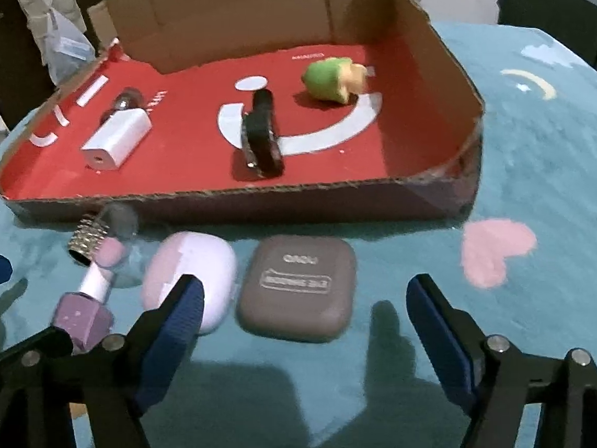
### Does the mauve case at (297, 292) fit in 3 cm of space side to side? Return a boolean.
False

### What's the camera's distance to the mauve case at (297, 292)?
12.9 cm

